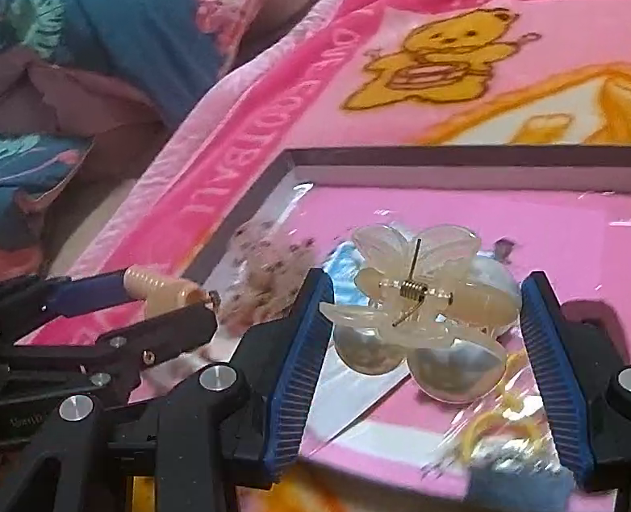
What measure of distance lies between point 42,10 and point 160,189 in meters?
0.263

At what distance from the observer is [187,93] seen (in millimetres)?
583

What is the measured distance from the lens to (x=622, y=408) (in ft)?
0.215

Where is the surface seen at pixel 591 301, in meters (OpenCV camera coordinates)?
(0.147, 0.030, 0.240)

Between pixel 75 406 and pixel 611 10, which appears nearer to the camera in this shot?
pixel 75 406

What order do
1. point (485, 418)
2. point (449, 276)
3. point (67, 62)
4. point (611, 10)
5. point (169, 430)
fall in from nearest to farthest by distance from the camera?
point (169, 430), point (449, 276), point (485, 418), point (611, 10), point (67, 62)

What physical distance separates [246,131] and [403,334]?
1.583 feet

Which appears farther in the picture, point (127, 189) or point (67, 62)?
point (127, 189)

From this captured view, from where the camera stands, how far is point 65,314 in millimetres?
241

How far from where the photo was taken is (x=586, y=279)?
256 millimetres

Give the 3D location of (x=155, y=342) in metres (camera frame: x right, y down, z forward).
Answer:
(-0.065, 0.036, 0.190)

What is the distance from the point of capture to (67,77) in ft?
1.948

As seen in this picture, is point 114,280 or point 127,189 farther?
point 127,189

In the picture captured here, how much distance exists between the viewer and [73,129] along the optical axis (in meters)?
0.632

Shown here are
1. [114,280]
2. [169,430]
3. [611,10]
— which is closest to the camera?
[169,430]

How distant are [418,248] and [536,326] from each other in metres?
0.035

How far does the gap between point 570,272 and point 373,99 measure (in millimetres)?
304

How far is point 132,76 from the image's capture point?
1.787 feet

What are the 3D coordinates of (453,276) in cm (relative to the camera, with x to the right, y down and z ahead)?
(3.2, 0.5, 11.3)

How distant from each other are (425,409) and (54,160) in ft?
1.752

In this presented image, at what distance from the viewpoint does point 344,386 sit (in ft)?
0.873

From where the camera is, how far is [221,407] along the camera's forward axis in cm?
7.9
